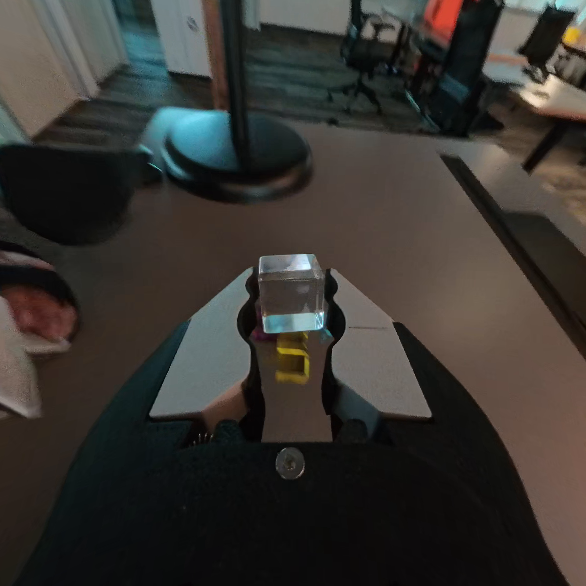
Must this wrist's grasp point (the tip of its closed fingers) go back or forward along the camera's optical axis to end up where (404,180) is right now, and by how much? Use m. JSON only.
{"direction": "forward", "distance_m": 0.286}

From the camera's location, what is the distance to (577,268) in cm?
34.8

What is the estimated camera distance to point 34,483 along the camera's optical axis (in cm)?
16.0

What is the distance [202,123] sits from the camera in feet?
1.352

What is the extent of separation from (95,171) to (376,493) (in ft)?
0.866

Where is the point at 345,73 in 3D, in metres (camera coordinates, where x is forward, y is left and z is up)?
(3.813, -0.807, 3.401)

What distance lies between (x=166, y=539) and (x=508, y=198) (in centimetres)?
61.0

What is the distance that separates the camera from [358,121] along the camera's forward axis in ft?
9.069

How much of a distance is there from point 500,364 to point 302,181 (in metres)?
0.343

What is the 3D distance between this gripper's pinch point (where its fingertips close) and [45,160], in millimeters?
205

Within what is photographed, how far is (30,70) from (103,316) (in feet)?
9.555

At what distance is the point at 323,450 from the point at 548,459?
0.272 metres

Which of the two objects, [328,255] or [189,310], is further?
[328,255]

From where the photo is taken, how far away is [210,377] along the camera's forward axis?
7.3 cm

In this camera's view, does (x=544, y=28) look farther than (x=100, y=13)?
Yes

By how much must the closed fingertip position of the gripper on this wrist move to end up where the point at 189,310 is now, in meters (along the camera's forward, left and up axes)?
(0.092, 0.103, -0.031)

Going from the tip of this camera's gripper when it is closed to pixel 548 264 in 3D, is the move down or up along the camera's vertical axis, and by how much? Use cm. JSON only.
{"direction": "up", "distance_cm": 2.6}

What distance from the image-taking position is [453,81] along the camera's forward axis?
6.018 ft

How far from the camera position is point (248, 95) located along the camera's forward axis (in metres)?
2.852

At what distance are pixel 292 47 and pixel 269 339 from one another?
6103 mm

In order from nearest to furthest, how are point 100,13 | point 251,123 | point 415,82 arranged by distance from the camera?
point 251,123 → point 100,13 → point 415,82

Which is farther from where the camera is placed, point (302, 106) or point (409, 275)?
point (302, 106)

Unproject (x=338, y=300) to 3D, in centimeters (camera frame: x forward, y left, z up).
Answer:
(10.6, -2.0, -0.3)

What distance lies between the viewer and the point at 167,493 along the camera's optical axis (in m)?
0.046

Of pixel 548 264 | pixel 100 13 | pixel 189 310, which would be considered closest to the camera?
pixel 189 310

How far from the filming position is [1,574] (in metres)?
0.137

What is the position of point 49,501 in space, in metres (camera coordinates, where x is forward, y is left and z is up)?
(0.156, 0.155, -0.132)
